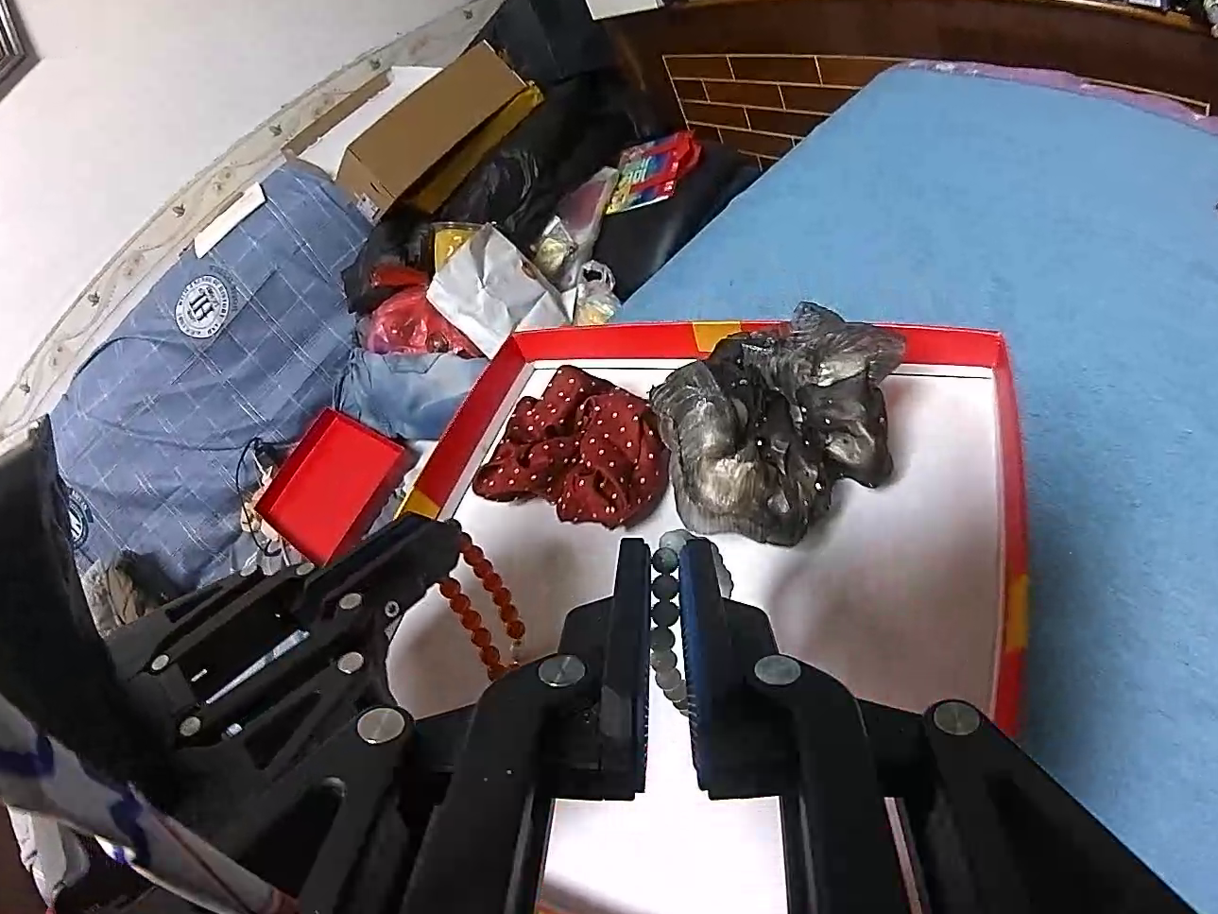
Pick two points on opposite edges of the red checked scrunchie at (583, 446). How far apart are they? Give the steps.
Actual size ≈ 6.4 cm
Opposite edges: (556, 512), (613, 386)
Size in pixels = √((613 − 556)² + (512 − 386)²) = 138 px
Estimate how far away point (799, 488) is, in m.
0.20
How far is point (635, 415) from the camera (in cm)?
25.0
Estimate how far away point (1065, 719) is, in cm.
14.1
